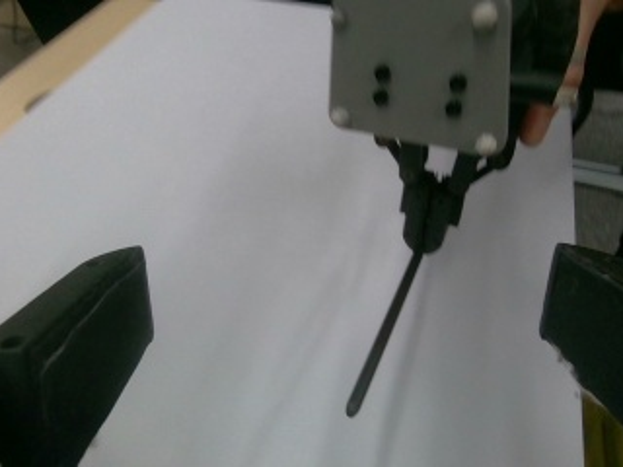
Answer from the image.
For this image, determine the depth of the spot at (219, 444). 0.226 metres from the camera.
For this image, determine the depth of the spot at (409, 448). 0.225 metres from the camera.
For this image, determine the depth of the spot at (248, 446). 0.226 metres from the camera.
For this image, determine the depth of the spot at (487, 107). 0.114 metres from the camera.
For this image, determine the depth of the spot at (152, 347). 0.259 metres from the camera.
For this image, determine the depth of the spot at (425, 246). 0.227 metres from the camera.
